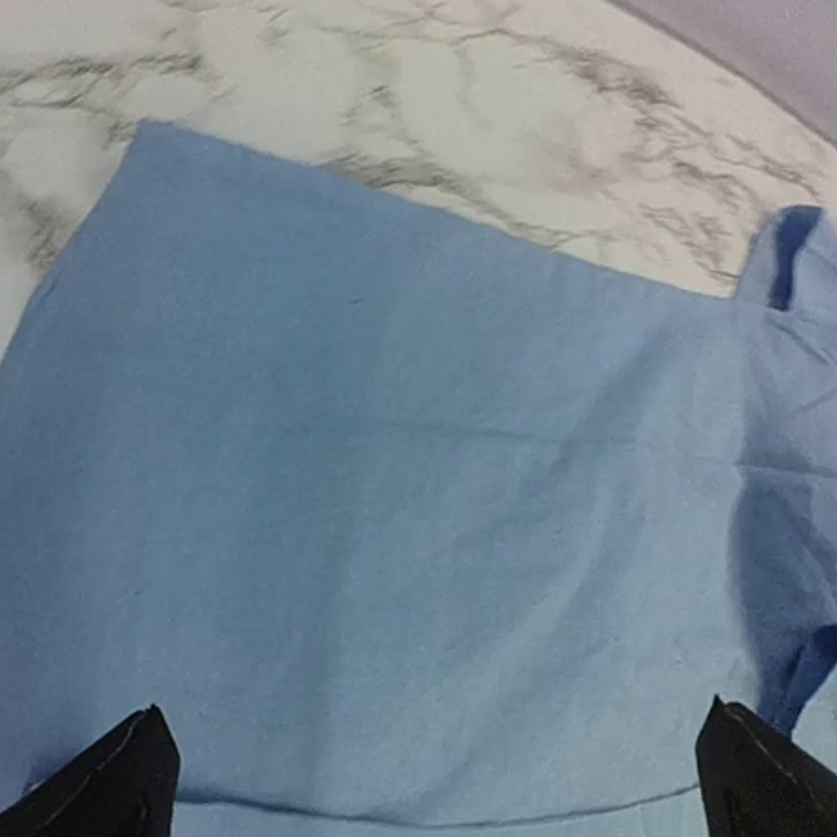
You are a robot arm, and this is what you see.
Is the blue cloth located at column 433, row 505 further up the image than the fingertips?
Yes.

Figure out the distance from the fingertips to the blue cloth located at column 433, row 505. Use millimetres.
Around 155 mm.

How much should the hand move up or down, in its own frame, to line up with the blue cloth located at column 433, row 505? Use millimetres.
Down 45 mm.

